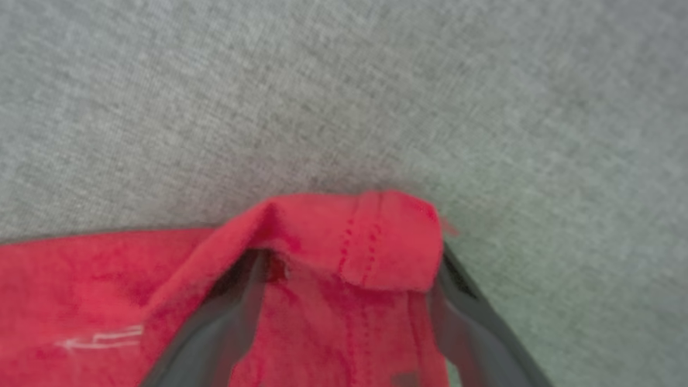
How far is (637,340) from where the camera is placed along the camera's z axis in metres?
0.10

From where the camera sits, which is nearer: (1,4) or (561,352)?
(1,4)

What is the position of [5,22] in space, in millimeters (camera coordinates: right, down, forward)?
(-68, -35, 76)

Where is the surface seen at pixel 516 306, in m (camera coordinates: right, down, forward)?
(0.042, 0.028, 0.092)

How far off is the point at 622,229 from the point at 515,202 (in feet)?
0.10

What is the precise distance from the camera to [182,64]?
0.08 metres

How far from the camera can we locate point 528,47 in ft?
0.26

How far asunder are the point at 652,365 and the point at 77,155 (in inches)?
6.13

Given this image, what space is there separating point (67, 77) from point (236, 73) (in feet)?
0.12

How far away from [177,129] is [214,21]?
0.075 feet

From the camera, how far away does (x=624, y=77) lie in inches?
3.33

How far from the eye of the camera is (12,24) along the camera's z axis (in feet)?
0.25

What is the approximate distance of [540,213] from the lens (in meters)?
0.09

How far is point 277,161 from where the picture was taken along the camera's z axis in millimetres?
83

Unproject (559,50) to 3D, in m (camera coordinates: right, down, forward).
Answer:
(0.045, -0.030, 0.081)

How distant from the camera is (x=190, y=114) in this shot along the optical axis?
8.0 cm

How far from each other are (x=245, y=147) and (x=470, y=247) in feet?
0.18

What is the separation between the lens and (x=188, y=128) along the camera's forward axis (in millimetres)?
81

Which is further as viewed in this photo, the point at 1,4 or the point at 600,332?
the point at 600,332

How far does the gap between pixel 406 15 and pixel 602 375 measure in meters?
0.10
